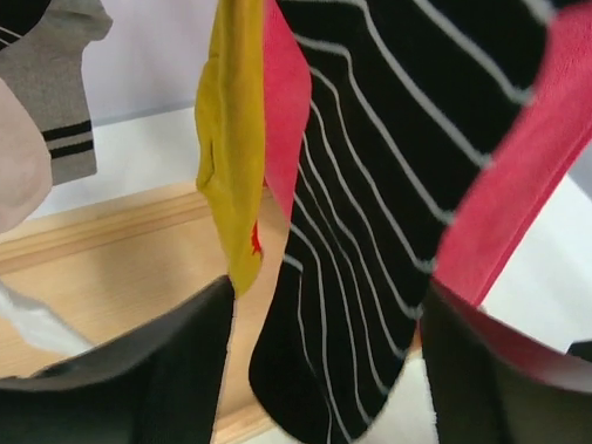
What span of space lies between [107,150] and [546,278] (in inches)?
20.38

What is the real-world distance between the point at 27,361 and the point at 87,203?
0.547ft

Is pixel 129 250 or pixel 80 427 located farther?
pixel 129 250

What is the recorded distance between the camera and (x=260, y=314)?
436mm

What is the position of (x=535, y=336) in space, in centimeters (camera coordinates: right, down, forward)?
(24.9, 12.0, 45.9)

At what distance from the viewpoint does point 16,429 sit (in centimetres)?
5.3

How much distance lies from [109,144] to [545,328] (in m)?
0.520

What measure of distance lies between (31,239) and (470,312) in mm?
402

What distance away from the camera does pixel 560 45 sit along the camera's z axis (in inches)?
8.17

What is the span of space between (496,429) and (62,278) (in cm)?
43.3

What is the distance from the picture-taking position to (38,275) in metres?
0.431

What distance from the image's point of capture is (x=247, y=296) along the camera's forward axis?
0.444 metres

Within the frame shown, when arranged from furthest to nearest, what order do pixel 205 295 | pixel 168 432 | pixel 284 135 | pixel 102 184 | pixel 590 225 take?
pixel 590 225
pixel 102 184
pixel 284 135
pixel 205 295
pixel 168 432

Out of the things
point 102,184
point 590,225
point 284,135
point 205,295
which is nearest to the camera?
point 205,295

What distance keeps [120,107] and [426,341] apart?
525 mm

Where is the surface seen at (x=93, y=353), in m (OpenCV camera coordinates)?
(-0.039, 0.025, 0.089)

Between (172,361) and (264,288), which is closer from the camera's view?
(172,361)

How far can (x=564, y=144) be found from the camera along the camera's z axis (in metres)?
0.241

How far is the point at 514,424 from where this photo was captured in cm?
7.0

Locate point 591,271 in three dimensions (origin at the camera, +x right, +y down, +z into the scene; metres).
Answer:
(0.348, 0.058, 0.515)

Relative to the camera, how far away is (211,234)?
1.565 ft

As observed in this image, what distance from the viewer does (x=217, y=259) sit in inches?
18.19

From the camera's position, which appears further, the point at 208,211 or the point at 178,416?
the point at 208,211
